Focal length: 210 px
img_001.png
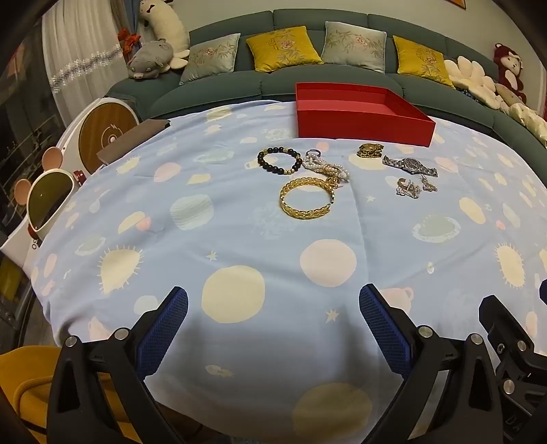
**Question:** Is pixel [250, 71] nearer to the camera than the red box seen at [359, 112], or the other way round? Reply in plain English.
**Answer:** It's the red box seen at [359, 112].

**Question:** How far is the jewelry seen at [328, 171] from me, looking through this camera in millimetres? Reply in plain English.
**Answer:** Around 238 millimeters.

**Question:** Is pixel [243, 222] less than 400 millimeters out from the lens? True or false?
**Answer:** true

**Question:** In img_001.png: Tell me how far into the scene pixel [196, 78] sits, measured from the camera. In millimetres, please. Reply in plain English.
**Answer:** 1089 millimeters from the camera.

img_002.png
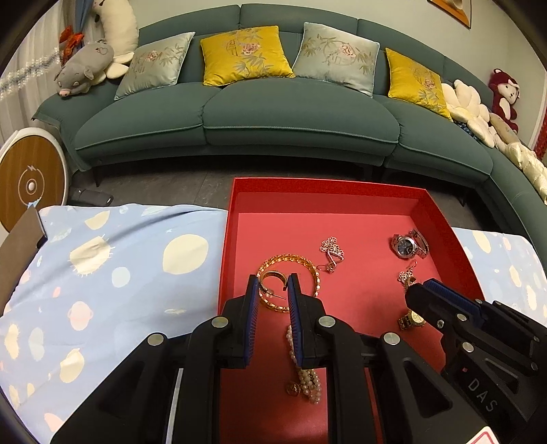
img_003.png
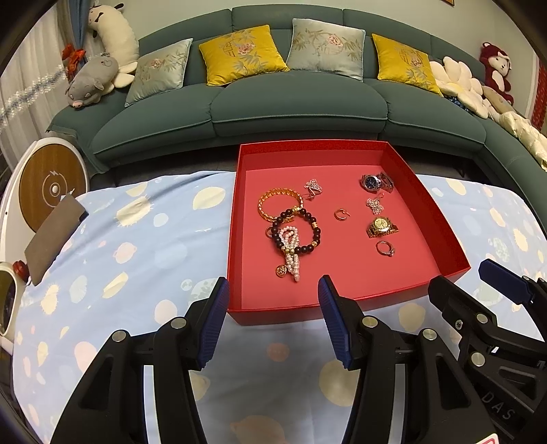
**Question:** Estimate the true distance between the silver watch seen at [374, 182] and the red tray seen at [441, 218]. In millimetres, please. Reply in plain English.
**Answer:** Close to 112 millimeters.

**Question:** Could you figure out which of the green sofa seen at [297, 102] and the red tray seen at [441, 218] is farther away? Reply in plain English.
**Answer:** The green sofa is the more distant one.

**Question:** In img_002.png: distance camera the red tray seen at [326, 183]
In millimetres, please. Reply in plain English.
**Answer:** Looks like 213 millimeters.

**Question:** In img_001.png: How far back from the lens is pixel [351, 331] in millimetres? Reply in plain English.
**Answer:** Estimated at 128 millimeters.

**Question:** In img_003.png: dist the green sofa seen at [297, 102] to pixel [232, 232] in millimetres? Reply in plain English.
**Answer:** Approximately 681 millimeters.

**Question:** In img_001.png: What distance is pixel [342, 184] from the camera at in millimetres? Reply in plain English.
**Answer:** It's about 230 millimeters away.

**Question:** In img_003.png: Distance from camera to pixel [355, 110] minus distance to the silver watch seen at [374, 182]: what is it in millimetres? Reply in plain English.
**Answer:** I'd say 396 millimeters.

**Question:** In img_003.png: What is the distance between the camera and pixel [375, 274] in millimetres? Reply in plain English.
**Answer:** The camera is 207 millimeters from pixel [375, 274].

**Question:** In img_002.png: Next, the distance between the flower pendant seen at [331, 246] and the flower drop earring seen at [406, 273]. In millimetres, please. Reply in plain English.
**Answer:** Looks like 91 millimeters.

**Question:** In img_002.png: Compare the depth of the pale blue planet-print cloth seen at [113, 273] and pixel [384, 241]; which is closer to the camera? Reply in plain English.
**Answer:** The pale blue planet-print cloth seen at [113, 273] is in front.

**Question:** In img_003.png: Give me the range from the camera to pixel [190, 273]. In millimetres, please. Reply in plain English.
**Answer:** Depth: 221 millimeters.

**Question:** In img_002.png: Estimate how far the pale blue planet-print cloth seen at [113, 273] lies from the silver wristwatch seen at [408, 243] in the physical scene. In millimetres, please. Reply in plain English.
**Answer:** Roughly 324 millimeters.

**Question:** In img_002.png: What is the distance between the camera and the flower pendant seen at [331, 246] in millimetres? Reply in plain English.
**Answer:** I'd say 214 millimeters.

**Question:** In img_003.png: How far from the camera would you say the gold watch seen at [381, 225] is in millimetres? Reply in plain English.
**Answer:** I'd say 228 millimeters.

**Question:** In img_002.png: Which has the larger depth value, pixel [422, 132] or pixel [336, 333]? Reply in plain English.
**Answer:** I think pixel [422, 132].

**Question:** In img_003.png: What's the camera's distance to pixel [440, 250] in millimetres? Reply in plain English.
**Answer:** Close to 196 millimeters.

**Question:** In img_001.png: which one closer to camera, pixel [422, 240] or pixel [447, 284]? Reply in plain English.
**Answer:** Pixel [447, 284] is closest.

